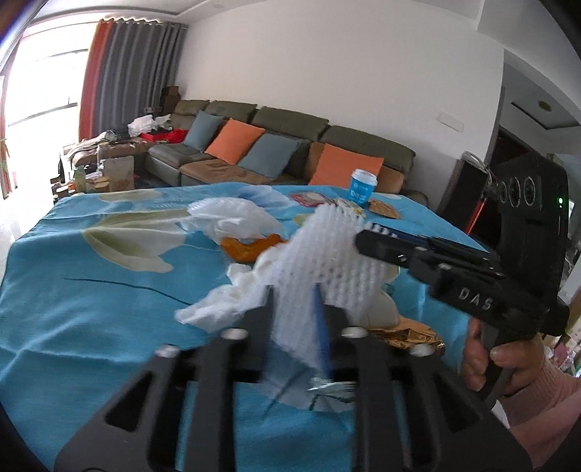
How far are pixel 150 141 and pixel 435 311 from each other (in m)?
2.62

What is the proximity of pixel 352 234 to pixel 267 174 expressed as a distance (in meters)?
1.50

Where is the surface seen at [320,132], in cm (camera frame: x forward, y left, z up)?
(162.1, -21.1, 79.0)

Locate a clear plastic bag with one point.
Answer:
(232, 218)

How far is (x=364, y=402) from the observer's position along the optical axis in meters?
0.04

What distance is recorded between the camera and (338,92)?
5.116 ft

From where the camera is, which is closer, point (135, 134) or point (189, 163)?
point (189, 163)

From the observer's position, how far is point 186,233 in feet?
0.79

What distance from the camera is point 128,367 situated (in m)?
0.10

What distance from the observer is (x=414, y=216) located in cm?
51.6

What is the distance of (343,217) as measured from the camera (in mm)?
183

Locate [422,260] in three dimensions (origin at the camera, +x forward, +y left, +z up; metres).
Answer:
(0.116, -0.077, -0.017)

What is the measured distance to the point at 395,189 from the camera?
1.27 m

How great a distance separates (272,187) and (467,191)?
153.1 centimetres

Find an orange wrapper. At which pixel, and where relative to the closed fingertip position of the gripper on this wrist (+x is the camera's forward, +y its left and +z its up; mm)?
(251, 247), offset (104, 45, 19)

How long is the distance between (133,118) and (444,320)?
12.770ft

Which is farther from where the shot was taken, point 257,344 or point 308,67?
point 308,67

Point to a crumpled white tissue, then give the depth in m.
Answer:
(225,301), 0.155 m

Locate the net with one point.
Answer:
(327, 261)

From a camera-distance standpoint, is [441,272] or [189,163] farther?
[189,163]

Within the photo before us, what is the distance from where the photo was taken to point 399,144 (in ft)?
4.50
